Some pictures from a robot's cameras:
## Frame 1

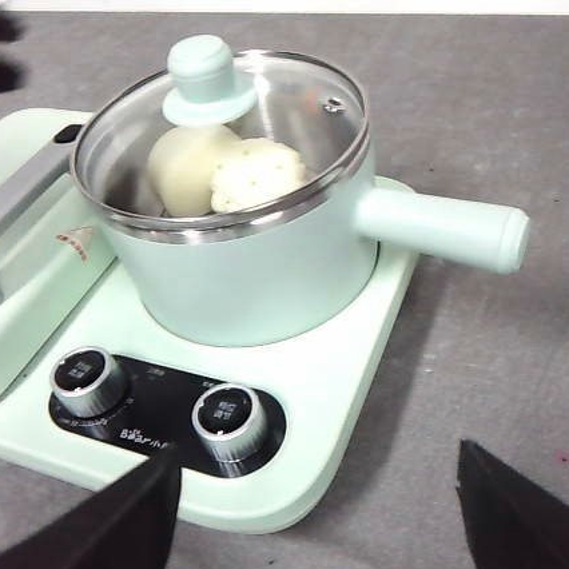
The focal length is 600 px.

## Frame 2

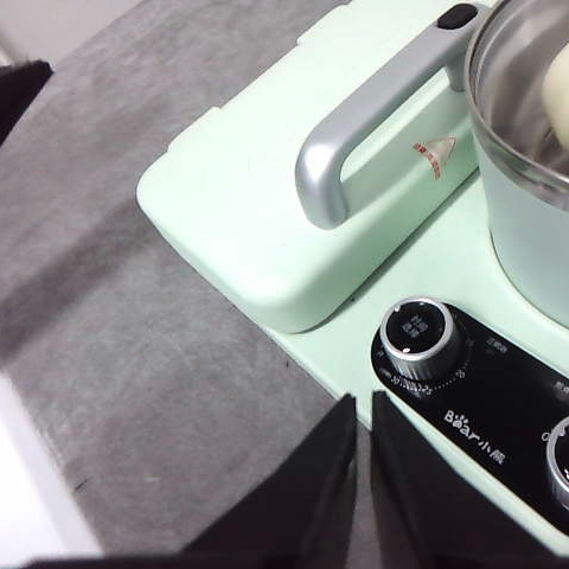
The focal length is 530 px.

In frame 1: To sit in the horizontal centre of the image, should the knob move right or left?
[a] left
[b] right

b

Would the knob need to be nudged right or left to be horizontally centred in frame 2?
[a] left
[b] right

a

